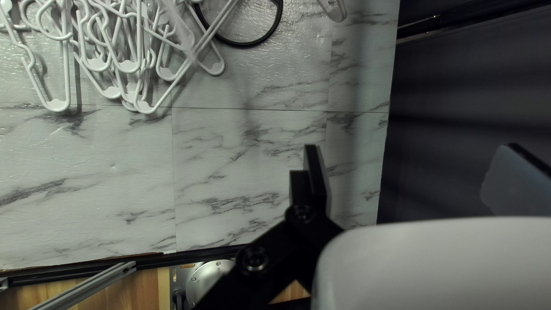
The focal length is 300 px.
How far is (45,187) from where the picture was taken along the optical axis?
0.499m

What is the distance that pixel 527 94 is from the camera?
0.531 m

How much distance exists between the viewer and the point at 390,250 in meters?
0.070

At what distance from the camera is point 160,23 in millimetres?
500

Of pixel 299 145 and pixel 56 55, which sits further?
pixel 299 145

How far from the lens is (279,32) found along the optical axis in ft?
1.902

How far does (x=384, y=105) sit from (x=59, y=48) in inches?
24.41

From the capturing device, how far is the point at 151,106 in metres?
0.529

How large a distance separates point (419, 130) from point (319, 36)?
1.168 feet

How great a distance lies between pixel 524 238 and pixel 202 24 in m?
0.555

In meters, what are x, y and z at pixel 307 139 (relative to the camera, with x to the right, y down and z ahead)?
(0.064, -0.040, 0.642)

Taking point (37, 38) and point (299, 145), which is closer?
point (37, 38)

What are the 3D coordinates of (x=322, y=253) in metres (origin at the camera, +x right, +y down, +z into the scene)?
(0.012, 0.025, 0.079)

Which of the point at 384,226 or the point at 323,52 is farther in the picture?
the point at 323,52

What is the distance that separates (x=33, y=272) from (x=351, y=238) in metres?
0.641

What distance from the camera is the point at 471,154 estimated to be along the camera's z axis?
2.086ft

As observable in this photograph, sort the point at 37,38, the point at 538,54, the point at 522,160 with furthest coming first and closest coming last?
the point at 538,54, the point at 37,38, the point at 522,160

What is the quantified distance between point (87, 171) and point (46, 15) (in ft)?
0.798

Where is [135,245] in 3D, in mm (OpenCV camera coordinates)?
(-264, 162, 567)

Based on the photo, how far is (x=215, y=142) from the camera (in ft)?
1.900

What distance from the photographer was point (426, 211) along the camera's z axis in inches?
29.79

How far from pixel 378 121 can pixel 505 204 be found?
0.585 m

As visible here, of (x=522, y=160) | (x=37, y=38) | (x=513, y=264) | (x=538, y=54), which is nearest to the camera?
(x=513, y=264)
